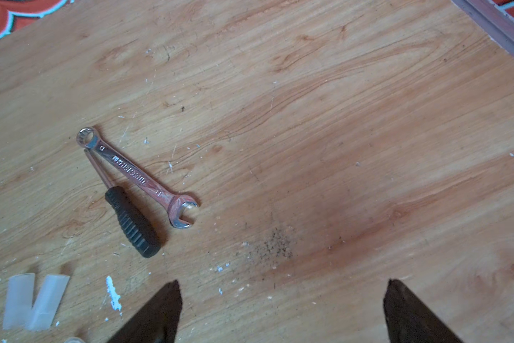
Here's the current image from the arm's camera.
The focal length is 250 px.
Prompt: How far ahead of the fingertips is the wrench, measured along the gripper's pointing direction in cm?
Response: 14.0

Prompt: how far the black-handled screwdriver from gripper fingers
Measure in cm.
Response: 15.8

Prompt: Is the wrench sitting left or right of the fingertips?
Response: left

